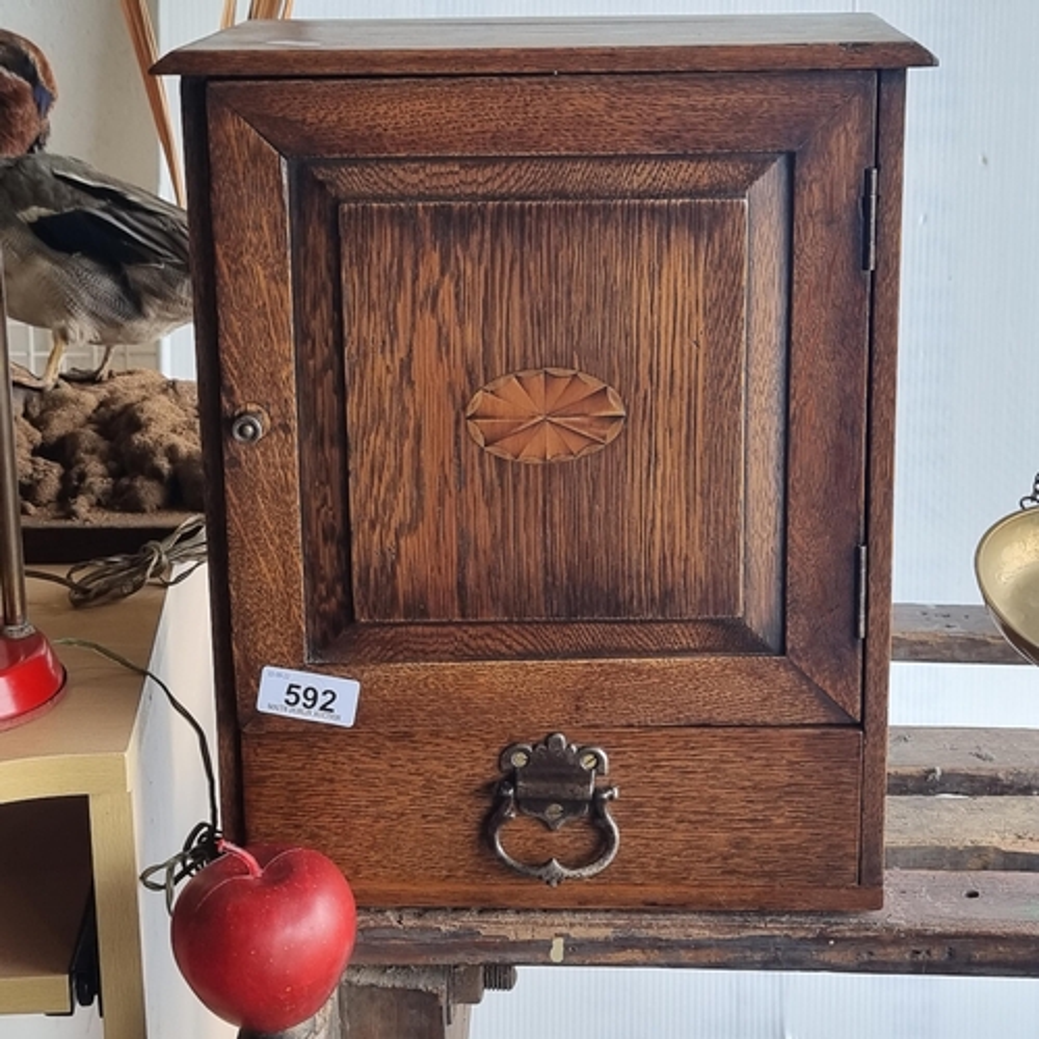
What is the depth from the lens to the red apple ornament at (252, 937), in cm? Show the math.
Edges: (263, 846), (263, 1034)
Actual span across the line of sight ≈ 9.9 cm
Apparent span = 1034 - 846 = 188 px
Focal length ≈ 1500 px
Depth = focal length · actual span / apparent span = 1500 · 9.9 / 188 = 79.0 cm
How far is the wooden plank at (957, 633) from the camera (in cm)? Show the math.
Edges: (891, 657), (1024, 660)
Actual span across the line of sight ≈ 10.9 cm
Apparent span = √((1024 - 891)² + (660 - 657)²) = 133 px
Depth = focal length · actual span / apparent span = 1500 · 10.9 / 133 = 122.9 cm
